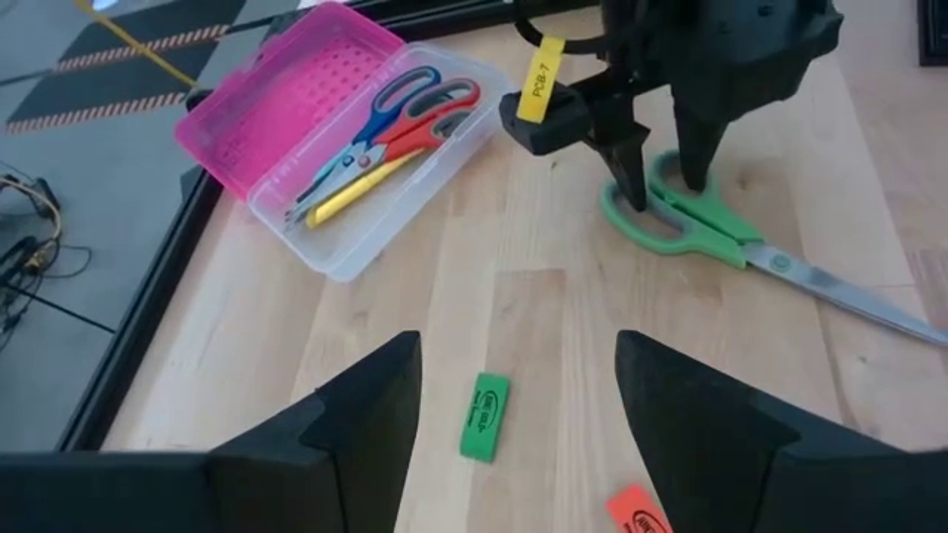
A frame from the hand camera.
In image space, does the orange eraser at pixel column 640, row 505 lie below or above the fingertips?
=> The orange eraser at pixel column 640, row 505 appears below the fingertips in the shot.
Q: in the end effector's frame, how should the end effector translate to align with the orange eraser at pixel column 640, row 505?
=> The planar move that aligns the end effector with the orange eraser at pixel column 640, row 505 is 7.0 centimetres to the right and 13.4 centimetres down.
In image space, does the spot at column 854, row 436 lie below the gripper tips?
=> Yes.
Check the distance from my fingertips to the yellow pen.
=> The gap from the gripper tips to the yellow pen is around 32.5 centimetres.
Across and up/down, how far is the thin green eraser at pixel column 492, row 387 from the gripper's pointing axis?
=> To center the thin green eraser at pixel column 492, row 387 on the tool axis, the gripper moves 0.2 centimetres to the left and 10.9 centimetres down.
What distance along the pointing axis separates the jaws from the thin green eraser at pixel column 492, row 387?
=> The forward offset of the thin green eraser at pixel column 492, row 387 from the gripper's fingertips along the gripper's pointing direction is 15.1 centimetres.
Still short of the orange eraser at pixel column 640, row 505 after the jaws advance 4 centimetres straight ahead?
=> Yes.
